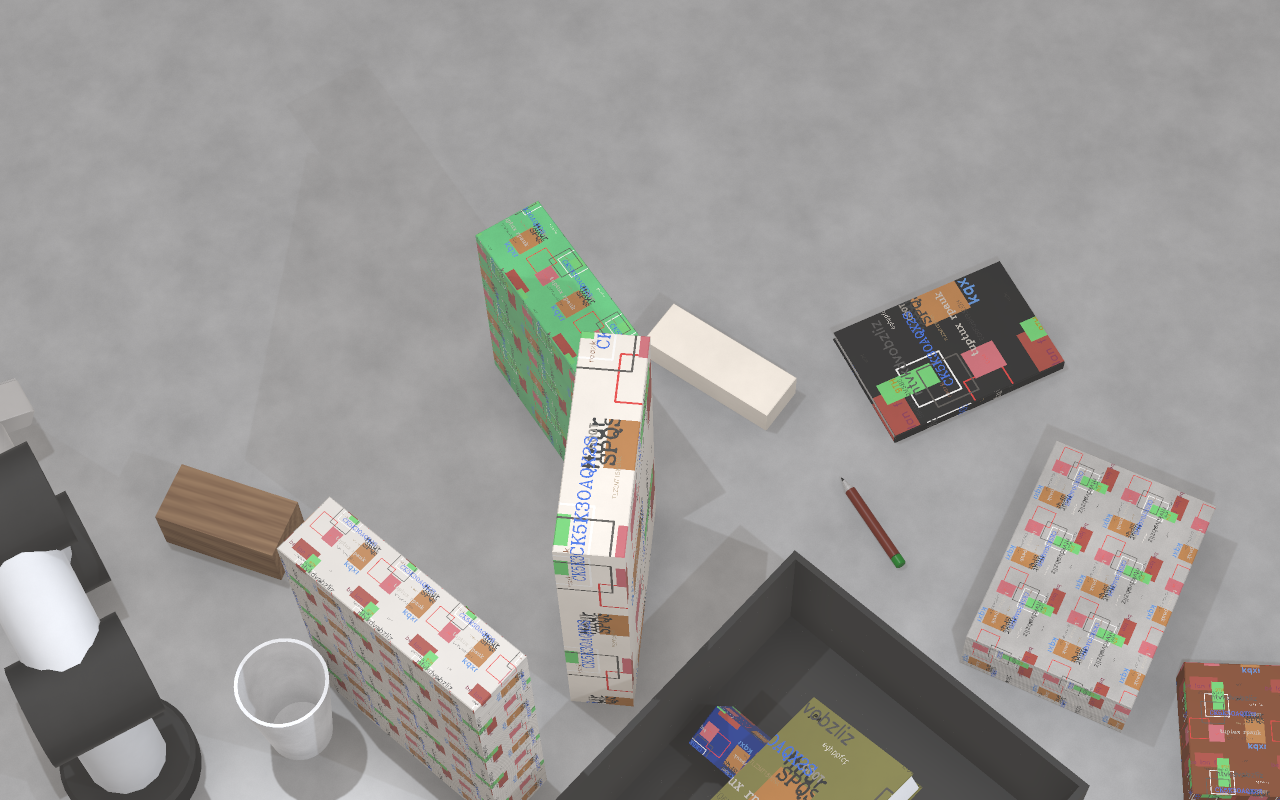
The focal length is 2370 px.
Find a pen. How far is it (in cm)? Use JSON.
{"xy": [873, 525], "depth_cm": 206.4}
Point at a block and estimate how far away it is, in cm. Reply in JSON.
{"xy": [228, 520], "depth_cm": 203.2}
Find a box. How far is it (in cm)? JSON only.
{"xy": [415, 658], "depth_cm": 173.1}
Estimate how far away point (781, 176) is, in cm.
224.9
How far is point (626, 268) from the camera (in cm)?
220.4
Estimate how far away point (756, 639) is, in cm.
199.2
